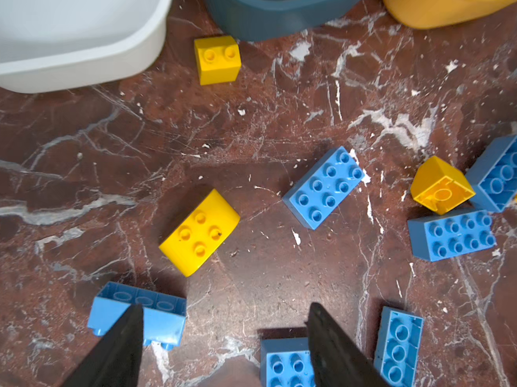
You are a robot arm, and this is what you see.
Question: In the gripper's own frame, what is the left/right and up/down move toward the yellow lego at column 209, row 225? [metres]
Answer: Left 0.010 metres, down 0.039 metres

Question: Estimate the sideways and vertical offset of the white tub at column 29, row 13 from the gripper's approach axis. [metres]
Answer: Left 0.154 metres, up 0.098 metres

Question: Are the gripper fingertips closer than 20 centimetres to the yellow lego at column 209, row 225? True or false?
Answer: True

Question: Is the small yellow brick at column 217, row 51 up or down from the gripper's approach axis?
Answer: Up

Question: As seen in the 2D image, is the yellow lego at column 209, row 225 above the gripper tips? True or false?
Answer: True

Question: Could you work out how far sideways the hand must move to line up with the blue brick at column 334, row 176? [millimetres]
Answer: Right 91 millimetres

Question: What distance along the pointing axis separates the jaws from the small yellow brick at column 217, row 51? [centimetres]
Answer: 15.8 centimetres

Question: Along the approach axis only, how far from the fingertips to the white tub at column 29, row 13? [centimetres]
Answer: 18.2 centimetres

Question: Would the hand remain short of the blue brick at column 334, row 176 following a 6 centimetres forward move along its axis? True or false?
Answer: True

